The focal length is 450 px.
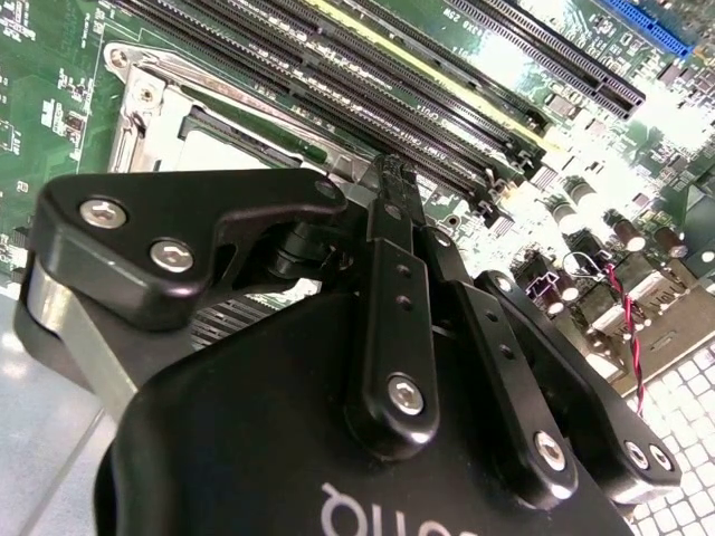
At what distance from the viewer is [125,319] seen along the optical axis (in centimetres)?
7.3

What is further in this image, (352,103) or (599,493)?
(352,103)

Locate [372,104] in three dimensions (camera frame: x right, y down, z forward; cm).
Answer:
(0.6, -5.3, 14.5)

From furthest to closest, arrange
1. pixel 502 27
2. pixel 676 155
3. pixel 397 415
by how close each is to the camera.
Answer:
pixel 676 155 > pixel 502 27 > pixel 397 415

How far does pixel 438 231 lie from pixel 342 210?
0.034m

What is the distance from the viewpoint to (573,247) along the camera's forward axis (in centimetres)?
17.4

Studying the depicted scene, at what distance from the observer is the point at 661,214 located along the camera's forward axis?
16.3 cm

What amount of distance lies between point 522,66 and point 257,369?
12.4cm

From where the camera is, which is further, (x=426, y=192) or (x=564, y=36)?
(x=426, y=192)

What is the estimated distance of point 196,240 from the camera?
0.261 ft

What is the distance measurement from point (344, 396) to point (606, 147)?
0.133 meters

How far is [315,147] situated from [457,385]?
0.328ft

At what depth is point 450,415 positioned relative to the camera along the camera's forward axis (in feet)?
0.260

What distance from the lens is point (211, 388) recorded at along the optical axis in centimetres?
6.2

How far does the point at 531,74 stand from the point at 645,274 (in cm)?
8.6

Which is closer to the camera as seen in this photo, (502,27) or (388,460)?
(388,460)

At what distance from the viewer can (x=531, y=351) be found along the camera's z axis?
11.2 centimetres

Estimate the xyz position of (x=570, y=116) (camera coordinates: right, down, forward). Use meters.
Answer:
(0.071, -0.049, 0.144)

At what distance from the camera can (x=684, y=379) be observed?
15.0cm

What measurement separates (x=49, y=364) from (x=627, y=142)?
17.5cm

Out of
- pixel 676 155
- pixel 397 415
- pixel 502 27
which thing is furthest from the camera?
pixel 676 155

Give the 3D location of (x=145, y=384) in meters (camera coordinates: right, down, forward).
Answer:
(-0.029, 0.016, 0.061)

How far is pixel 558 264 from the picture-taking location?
0.178 m
